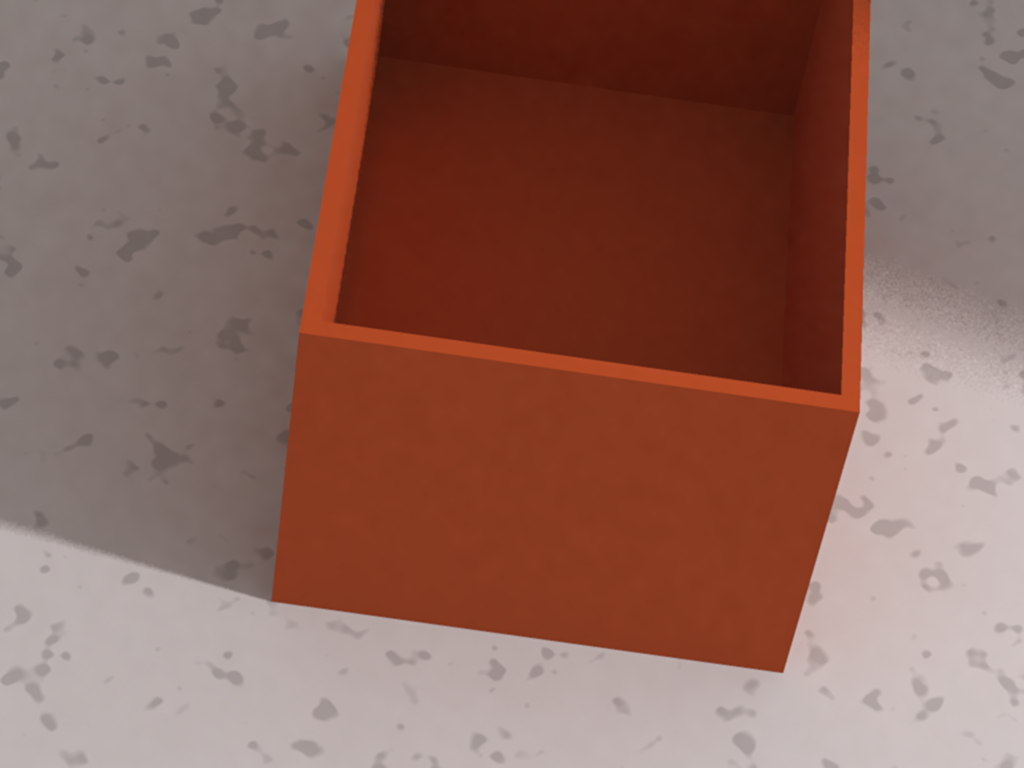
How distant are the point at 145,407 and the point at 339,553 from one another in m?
0.07

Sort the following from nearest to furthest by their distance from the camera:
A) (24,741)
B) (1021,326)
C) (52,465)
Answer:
(24,741) < (52,465) < (1021,326)

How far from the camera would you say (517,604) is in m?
0.69

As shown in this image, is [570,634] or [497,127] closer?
[570,634]

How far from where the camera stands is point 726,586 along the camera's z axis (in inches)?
26.61

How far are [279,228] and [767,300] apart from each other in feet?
0.35

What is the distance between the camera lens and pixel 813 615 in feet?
2.31

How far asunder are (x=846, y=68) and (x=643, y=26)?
87 millimetres

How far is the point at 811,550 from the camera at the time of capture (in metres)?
0.67

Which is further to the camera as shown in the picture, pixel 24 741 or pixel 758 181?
pixel 758 181

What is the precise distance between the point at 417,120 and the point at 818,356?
0.14 meters

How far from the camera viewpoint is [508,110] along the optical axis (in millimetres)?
787

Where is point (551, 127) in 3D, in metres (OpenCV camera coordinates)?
(0.009, -0.058, 0.785)

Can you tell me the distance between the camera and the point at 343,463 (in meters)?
0.66

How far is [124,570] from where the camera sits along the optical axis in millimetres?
693

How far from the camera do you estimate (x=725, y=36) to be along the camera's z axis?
0.78 metres

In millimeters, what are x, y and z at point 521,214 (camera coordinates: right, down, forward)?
(2, -37, 766)
